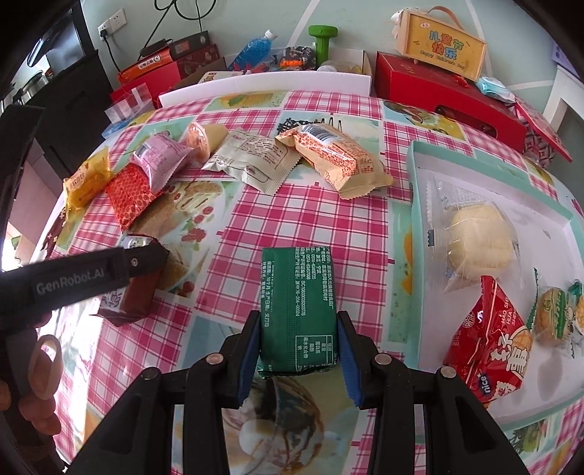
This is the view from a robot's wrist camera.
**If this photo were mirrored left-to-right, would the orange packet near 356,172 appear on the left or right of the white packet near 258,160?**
left

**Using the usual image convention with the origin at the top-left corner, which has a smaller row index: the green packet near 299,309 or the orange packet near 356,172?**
the orange packet

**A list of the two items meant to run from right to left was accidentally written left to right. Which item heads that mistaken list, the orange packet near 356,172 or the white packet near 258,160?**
the white packet

